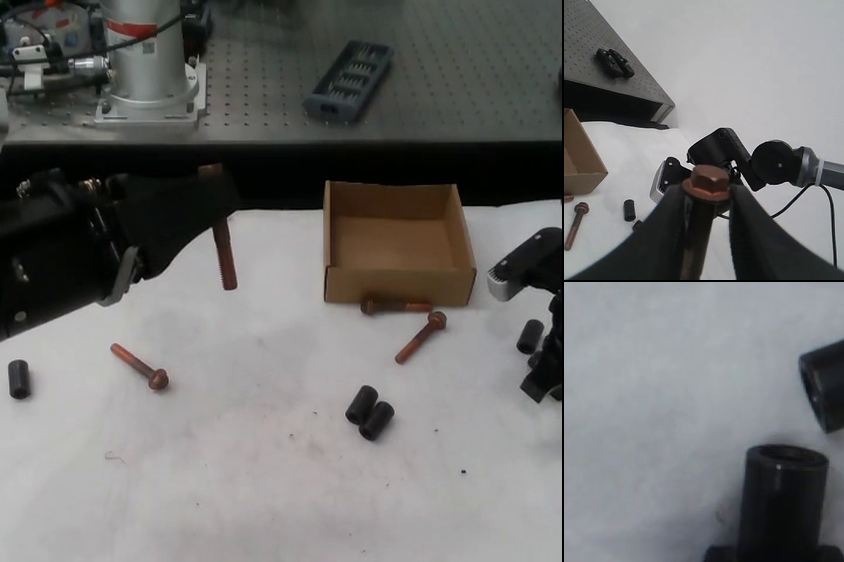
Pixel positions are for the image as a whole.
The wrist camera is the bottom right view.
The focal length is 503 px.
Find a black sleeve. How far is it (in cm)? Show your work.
Pixel: (781, 514)
Endpoints: (739, 525), (819, 535)
Size in pixels = sqrt((819 - 739)**2 + (535 - 525)**2) = 81 px
True size ~ 1.7 cm
Distance = focal length * true size / size in pixels = 503 * 1.7 / 81 = 10.6 cm
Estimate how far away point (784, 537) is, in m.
0.104
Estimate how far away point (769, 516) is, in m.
0.104
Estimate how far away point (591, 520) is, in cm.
11.7
